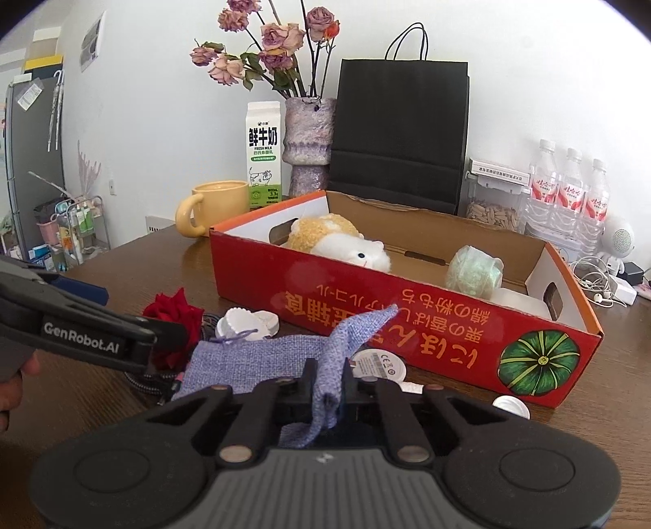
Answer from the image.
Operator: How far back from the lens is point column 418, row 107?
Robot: Approx. 43.9 cm
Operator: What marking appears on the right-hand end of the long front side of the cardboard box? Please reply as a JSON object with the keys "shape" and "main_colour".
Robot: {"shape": "round", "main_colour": "green"}
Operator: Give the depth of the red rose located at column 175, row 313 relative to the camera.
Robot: Approx. 19.3 cm
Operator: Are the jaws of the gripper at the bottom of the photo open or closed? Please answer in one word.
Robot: Closed
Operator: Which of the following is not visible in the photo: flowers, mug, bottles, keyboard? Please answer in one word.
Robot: Keyboard
